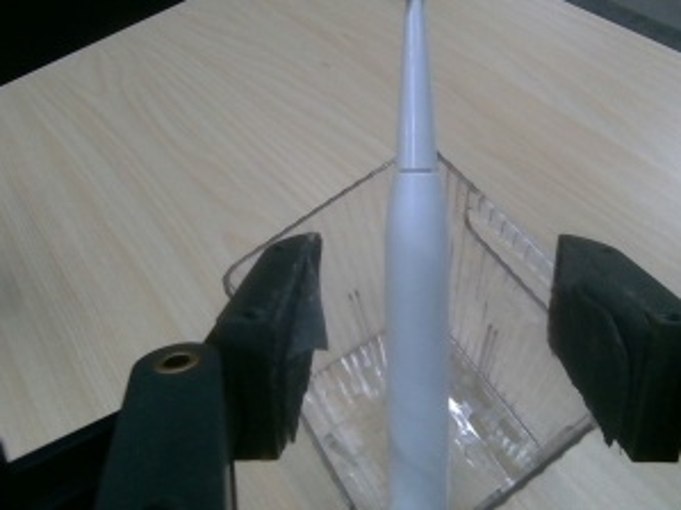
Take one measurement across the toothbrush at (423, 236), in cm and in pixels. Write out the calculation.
True size ~ 2.2 cm
Endpoints: (385, 236), (446, 236)
Apparent size = 446 - 385 = 61 px
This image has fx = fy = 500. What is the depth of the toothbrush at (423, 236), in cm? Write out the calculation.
Depth = focal length * true size / apparent size = 500 * 2.2 / 61 = 18.0 cm
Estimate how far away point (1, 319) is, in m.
0.29
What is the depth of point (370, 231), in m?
0.20
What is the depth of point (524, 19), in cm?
42.6
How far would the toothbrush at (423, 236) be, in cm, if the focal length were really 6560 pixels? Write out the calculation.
Depth = focal length * true size / apparent size = 6560 * 2.2 / 61 = 236.6 cm
